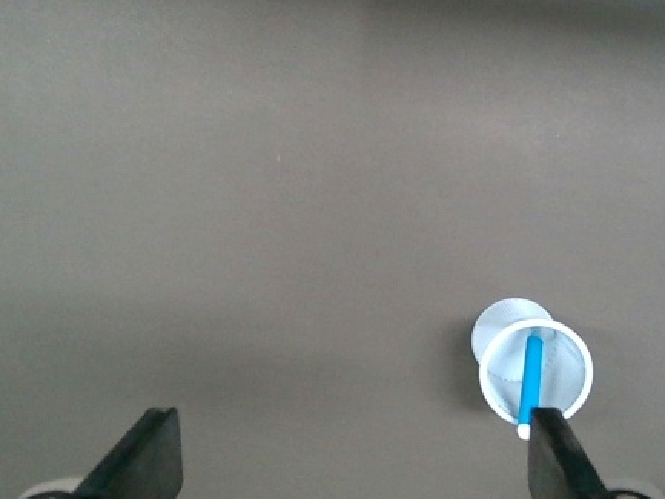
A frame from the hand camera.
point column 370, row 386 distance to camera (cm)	58.5
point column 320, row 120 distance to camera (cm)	55.4
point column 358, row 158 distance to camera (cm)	55.5
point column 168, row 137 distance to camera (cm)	57.0
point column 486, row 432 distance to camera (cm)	58.0
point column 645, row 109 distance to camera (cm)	52.2
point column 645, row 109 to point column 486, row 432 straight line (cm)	34.4
